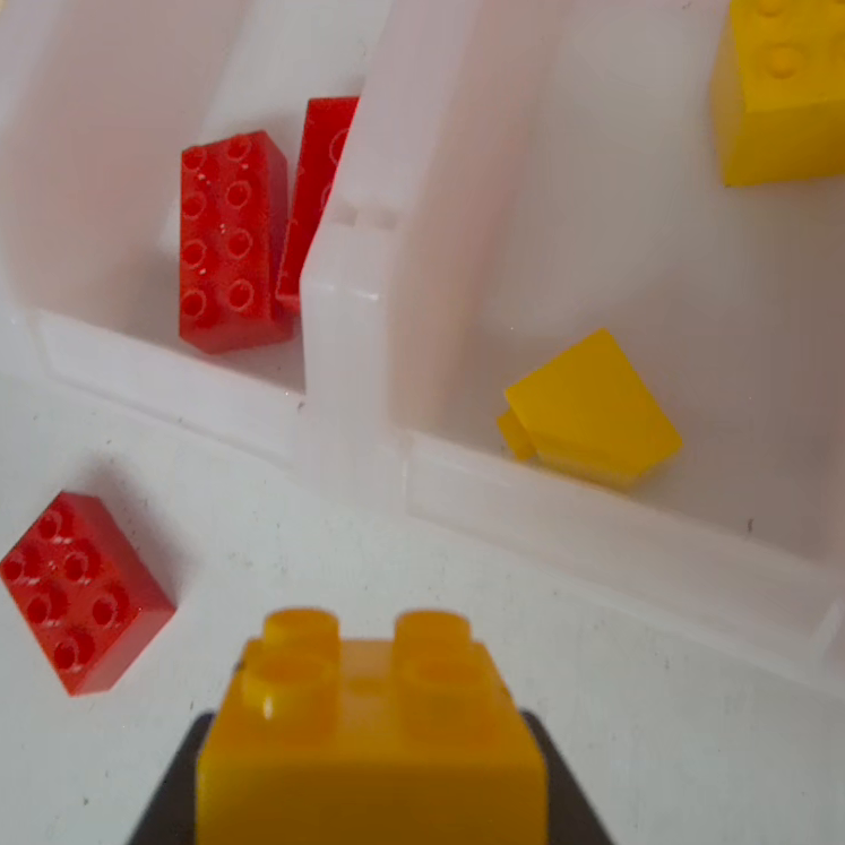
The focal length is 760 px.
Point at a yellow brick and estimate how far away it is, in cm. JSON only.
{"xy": [373, 761], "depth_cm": 7.3}
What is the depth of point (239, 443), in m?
0.214
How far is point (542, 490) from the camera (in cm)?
16.9
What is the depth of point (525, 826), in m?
0.072
